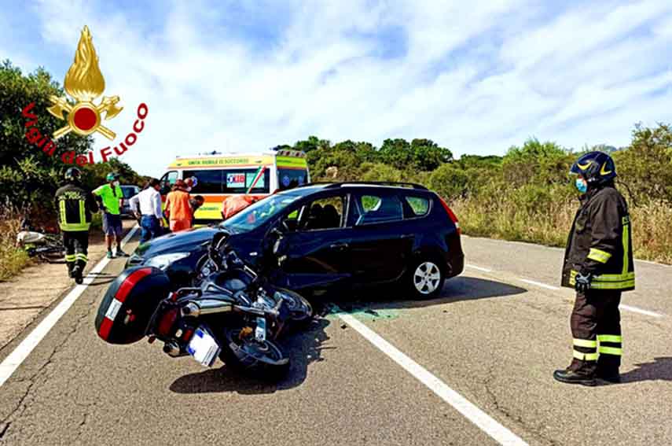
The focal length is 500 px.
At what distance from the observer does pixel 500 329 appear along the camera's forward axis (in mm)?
5586

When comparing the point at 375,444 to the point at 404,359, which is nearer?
the point at 375,444

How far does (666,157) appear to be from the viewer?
1441cm

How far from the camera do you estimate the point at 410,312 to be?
625cm

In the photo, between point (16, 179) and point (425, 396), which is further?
point (16, 179)

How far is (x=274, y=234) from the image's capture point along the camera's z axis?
564cm

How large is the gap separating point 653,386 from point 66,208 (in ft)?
26.9

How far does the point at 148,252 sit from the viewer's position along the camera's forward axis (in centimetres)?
579

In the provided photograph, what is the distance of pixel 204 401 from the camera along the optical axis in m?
3.69

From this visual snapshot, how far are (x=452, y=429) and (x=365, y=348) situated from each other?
1657 millimetres

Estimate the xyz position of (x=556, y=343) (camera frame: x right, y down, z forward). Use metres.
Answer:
(2.27, 1.24, 5.11)

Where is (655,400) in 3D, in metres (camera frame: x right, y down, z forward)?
(2.40, 1.33, 3.73)

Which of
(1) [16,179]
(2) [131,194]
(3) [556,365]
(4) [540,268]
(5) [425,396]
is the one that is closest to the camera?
(5) [425,396]

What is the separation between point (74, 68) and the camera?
1577 centimetres

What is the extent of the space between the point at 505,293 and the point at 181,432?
5.54m

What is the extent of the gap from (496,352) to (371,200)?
2.72 metres

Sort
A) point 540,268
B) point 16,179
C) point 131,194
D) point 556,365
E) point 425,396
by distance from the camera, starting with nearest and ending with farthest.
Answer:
point 425,396 → point 556,365 → point 540,268 → point 16,179 → point 131,194

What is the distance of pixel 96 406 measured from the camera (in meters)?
3.59

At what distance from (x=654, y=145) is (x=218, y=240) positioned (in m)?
14.9

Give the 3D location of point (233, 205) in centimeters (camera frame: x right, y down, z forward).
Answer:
(-193, -32, 930)

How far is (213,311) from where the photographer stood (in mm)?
3928

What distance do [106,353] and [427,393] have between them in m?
3.02

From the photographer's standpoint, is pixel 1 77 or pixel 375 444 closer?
pixel 375 444
